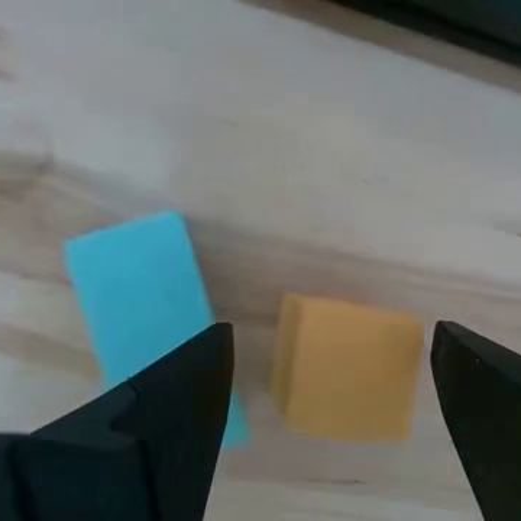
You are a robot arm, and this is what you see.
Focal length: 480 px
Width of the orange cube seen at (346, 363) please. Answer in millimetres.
About 36 millimetres

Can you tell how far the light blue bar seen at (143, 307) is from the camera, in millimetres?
About 116 millimetres

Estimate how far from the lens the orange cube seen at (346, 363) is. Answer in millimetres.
About 110 millimetres

